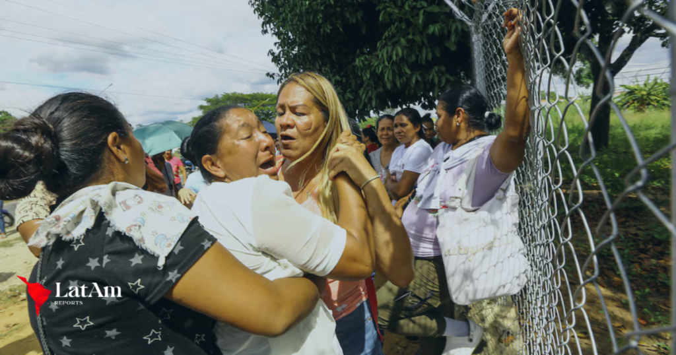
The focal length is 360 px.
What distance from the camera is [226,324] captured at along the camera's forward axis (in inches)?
41.6

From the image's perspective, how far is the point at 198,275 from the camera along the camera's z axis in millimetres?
917

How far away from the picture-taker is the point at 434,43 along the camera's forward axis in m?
4.99

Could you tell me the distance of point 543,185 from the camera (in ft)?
4.66

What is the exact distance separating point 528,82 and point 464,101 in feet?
3.35

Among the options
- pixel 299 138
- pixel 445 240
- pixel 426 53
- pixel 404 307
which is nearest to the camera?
pixel 299 138

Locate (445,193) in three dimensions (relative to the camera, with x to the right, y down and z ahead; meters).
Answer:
(0.67, 0.10, 2.26)

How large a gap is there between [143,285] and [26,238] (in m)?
2.12

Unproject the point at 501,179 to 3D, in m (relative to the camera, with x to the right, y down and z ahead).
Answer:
(0.86, 0.01, 1.90)

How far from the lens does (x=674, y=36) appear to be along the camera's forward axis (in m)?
0.43

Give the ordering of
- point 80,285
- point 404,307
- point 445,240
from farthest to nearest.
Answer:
1. point 404,307
2. point 445,240
3. point 80,285

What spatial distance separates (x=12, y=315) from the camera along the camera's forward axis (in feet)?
14.9

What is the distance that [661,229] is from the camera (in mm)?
4473

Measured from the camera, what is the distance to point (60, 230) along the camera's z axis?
916 mm

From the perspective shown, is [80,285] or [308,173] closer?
[80,285]

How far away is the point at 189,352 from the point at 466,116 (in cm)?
207

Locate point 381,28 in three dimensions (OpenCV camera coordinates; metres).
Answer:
(0.70, -2.38, 5.76)

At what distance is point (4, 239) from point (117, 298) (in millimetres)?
10351

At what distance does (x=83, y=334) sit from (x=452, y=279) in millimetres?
1763

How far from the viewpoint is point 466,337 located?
8.94 ft

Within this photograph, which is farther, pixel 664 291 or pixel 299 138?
pixel 664 291

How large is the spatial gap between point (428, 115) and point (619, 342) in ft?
12.9

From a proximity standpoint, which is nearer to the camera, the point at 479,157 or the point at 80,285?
the point at 80,285
